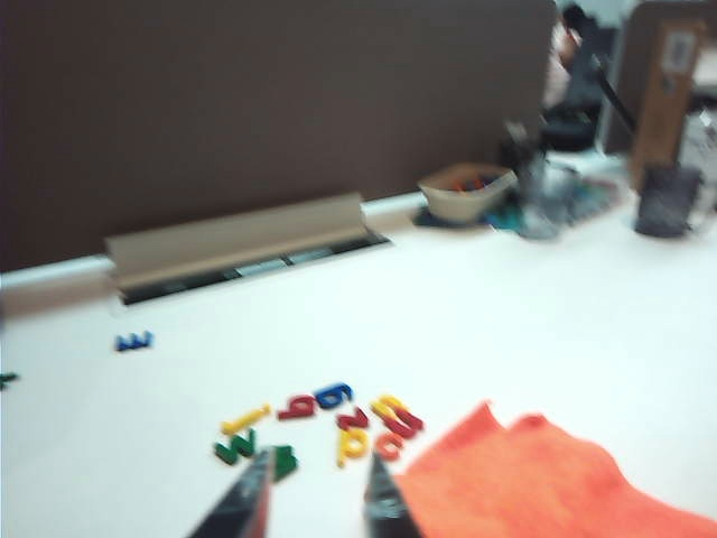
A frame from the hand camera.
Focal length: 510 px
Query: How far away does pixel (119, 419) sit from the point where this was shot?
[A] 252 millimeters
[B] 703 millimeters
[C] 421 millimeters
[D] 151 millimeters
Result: C
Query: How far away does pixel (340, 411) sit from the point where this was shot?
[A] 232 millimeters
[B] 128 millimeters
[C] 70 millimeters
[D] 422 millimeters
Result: D
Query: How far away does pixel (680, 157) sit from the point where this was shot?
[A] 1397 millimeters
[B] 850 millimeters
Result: B
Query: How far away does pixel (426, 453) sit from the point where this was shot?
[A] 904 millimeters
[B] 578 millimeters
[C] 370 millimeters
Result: C
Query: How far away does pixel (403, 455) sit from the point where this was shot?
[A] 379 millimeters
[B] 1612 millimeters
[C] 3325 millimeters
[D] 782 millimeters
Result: A
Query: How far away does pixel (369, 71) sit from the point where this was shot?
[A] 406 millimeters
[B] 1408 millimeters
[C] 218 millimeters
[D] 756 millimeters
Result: D
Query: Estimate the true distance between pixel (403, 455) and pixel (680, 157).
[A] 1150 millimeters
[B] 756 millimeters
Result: B
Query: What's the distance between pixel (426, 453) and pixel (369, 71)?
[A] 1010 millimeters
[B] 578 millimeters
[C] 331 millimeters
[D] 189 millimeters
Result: B
